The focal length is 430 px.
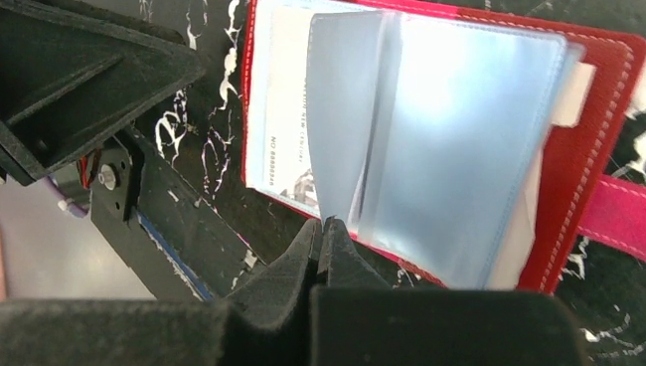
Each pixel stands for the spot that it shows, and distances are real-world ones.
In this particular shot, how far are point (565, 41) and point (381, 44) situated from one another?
0.205 feet

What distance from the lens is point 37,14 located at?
151 millimetres

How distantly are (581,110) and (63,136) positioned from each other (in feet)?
0.621

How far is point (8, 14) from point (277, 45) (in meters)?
0.096

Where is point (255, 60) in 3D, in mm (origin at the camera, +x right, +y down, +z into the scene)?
(-31, -57, 199)

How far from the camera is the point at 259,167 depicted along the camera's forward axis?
0.711ft

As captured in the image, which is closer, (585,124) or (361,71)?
(585,124)

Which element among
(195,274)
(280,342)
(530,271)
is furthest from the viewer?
(195,274)

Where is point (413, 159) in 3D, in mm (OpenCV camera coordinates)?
(34, -9, 160)

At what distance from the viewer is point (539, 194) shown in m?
0.139

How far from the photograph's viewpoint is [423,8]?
0.151 meters

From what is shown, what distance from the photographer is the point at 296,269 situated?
3.75 inches

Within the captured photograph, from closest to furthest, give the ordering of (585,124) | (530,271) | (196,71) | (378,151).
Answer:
(585,124)
(530,271)
(378,151)
(196,71)

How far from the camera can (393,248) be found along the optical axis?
0.177m

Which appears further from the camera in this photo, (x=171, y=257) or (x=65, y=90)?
(x=171, y=257)

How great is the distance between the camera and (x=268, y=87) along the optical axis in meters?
0.199

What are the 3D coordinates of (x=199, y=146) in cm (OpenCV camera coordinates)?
(-7.3, -2.2, 26.1)

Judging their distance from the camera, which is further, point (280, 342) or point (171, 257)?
point (171, 257)

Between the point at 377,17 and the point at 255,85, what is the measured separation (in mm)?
71

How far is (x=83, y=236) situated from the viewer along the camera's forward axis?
41.5 centimetres

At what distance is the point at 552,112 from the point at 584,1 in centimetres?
3.4

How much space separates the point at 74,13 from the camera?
0.163m

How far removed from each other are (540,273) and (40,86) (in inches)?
7.67
